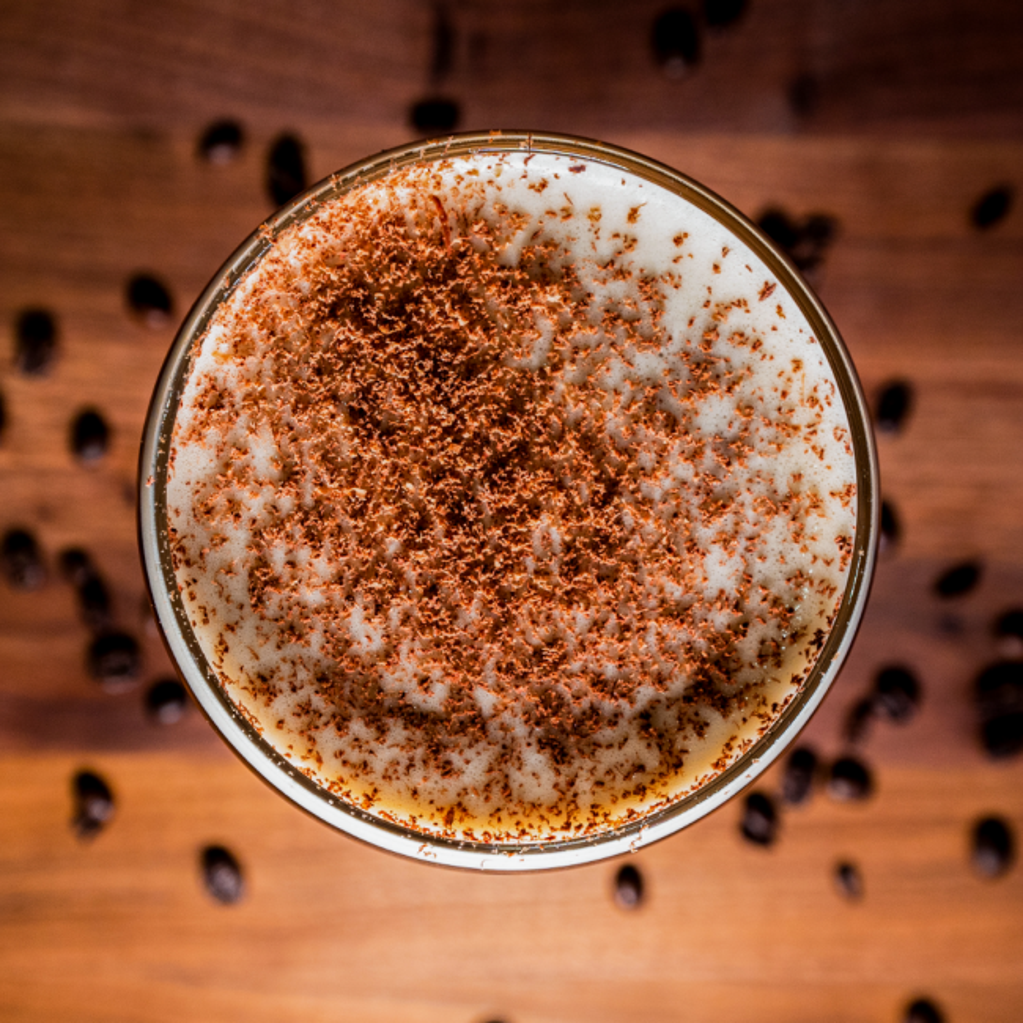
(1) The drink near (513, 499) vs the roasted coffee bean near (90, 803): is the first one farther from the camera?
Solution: Nope
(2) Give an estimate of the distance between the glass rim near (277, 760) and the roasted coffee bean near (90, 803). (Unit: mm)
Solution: 60mm
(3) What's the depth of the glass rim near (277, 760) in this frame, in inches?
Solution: 4.9in
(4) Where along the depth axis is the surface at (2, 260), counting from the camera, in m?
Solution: 0.165m
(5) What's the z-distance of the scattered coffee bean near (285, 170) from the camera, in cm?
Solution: 15.9cm
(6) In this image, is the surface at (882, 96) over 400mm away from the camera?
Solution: Nope
